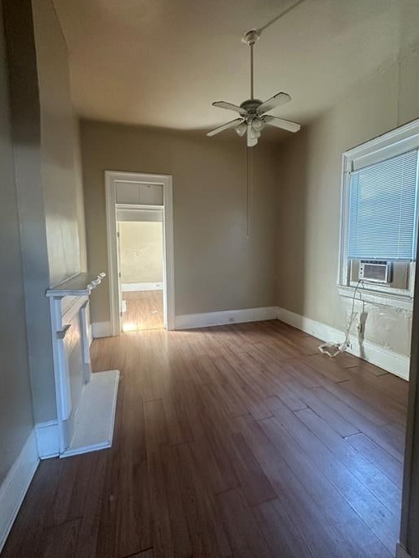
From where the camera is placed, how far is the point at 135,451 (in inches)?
68.2

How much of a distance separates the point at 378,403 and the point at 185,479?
1757 mm

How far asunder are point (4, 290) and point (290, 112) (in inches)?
141

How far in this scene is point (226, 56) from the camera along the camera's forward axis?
215 cm

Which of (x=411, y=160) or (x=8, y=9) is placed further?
(x=411, y=160)

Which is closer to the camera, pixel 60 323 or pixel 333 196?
pixel 60 323

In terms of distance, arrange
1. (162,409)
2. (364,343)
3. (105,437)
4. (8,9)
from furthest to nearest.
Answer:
1. (364,343)
2. (162,409)
3. (105,437)
4. (8,9)

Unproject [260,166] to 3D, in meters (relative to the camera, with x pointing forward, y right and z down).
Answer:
(4.23, 0.88, -1.94)

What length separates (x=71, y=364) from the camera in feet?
6.26

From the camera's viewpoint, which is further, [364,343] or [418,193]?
[364,343]

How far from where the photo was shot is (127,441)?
1.82m

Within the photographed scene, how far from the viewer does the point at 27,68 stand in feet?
4.46

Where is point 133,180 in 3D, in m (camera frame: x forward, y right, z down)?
(3.72, -1.14, -1.48)

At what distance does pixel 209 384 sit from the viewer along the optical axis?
254cm

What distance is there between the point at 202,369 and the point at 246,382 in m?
0.52

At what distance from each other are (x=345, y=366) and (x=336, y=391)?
0.58 metres

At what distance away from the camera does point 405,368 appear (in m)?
2.58

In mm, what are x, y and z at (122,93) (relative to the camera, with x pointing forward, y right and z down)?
(2680, -953, -2045)

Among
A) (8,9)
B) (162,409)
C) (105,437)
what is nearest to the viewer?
(8,9)

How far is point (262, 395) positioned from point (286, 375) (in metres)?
0.48

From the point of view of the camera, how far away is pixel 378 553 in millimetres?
1180

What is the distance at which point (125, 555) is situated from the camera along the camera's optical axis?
3.81 ft

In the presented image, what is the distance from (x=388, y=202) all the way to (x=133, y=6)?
110 inches
